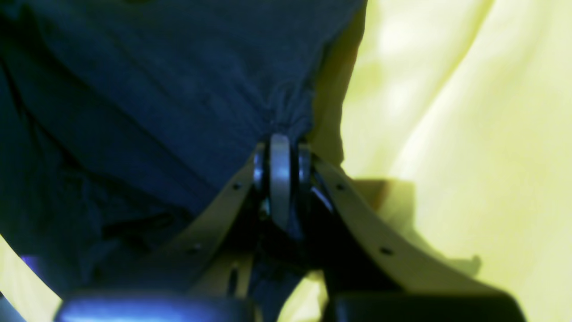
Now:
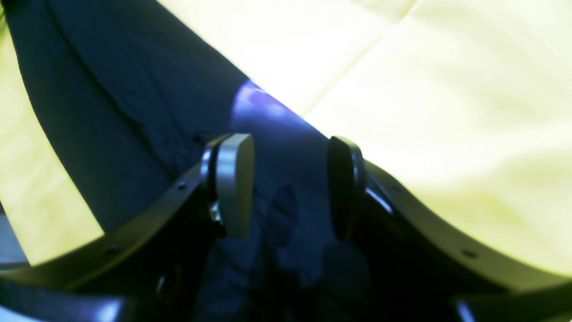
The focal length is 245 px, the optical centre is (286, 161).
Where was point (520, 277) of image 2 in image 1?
on the gripper
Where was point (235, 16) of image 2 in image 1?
out of view
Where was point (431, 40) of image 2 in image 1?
out of view
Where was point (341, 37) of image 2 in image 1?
out of view
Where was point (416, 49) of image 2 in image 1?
out of view
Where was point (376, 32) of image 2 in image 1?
out of view
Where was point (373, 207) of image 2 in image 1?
on the gripper
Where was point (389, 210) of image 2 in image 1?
on the gripper
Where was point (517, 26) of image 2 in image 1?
out of view
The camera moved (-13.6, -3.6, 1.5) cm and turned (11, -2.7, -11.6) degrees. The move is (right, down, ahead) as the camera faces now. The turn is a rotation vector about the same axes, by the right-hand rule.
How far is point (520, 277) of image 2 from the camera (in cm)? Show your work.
In image 1: it moves with the camera, so can't triangulate
Depth ≈ 4.6 cm
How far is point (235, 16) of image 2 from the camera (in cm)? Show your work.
In image 1: out of view, so can't triangulate
Depth ≈ 24.6 cm
